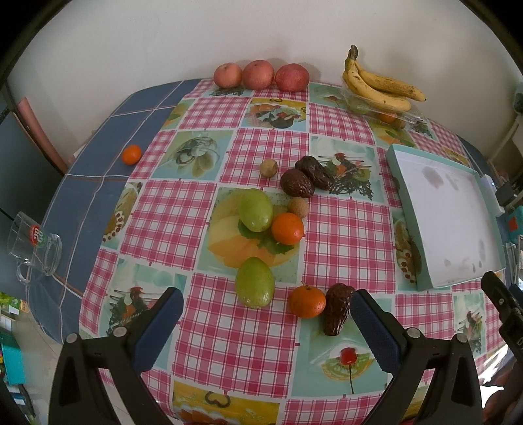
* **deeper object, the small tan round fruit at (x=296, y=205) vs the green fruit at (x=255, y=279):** small tan round fruit
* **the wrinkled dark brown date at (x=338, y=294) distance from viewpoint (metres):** 0.18
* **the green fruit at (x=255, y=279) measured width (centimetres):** 4
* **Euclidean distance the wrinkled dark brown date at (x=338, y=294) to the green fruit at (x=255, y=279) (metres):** 0.08
